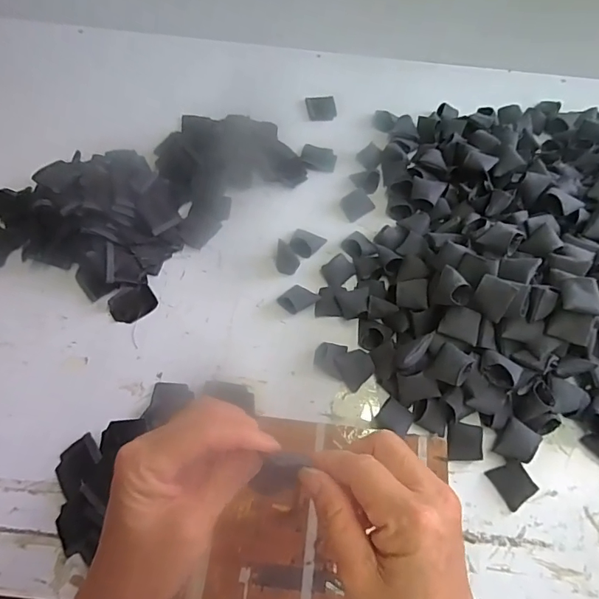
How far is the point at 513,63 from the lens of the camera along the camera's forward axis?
2.741ft

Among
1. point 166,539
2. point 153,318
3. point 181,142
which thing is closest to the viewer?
point 166,539

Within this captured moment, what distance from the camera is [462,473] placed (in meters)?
0.480

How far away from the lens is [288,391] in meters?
0.512

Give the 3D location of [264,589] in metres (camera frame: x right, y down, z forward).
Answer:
(-0.032, 0.266, 0.413)

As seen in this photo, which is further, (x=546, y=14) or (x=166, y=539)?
(x=546, y=14)

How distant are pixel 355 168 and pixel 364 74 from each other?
0.248 metres

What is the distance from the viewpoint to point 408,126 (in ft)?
2.321

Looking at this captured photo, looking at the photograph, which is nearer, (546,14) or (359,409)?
(359,409)

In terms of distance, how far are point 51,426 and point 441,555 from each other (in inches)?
16.97

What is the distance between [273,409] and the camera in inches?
19.47

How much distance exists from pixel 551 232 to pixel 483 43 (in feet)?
1.705

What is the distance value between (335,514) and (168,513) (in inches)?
3.21

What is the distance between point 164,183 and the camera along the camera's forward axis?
0.618 m

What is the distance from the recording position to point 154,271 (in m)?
0.578

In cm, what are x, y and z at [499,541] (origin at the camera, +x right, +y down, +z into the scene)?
(19.9, 24.0, 45.0)

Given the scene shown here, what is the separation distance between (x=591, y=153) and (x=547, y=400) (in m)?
0.415

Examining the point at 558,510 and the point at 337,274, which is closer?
the point at 558,510

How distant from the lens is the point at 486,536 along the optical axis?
1.479ft

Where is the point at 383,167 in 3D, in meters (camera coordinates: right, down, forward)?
(0.128, -0.200, 0.683)

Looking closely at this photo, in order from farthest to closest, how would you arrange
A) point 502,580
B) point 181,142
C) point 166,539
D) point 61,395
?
point 181,142 → point 61,395 → point 502,580 → point 166,539

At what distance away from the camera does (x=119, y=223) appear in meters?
0.546

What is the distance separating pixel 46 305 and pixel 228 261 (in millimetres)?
227
